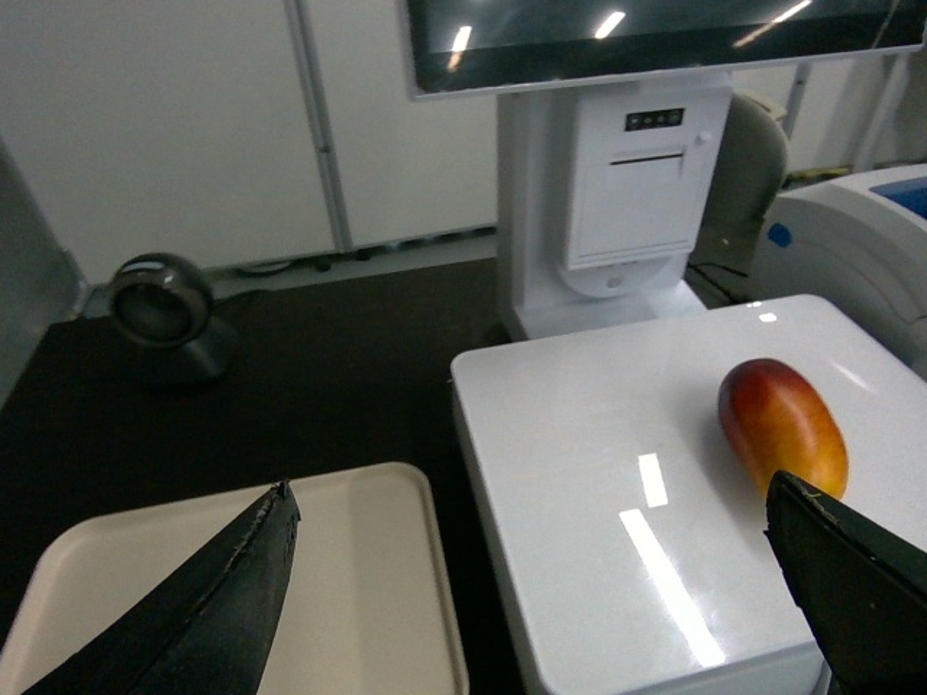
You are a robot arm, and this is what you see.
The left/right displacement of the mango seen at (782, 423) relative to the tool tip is 17.7 centimetres to the right.
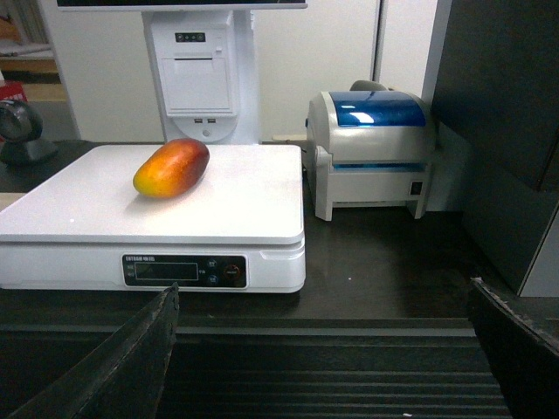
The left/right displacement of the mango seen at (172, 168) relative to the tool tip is 14.4 centimetres to the left.
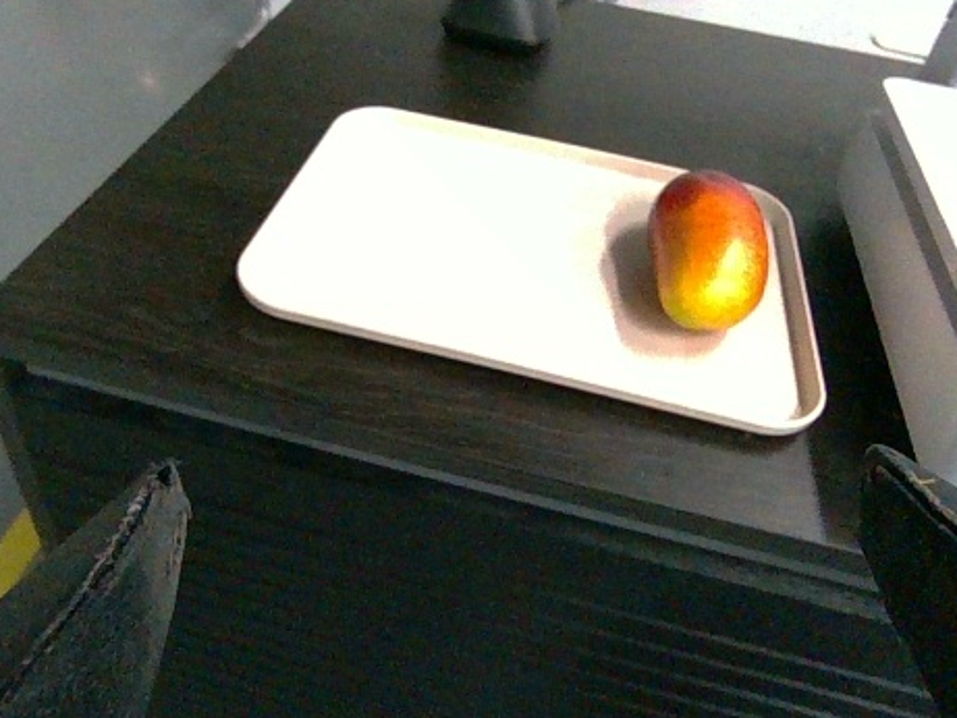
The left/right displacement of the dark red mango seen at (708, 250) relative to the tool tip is 12.8 centimetres to the right.
